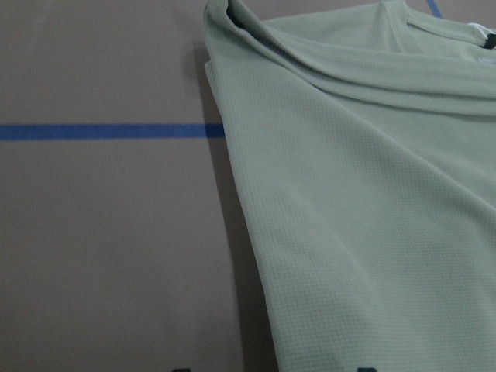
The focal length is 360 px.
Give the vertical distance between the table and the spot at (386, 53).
0.0cm
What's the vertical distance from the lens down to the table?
18.6cm
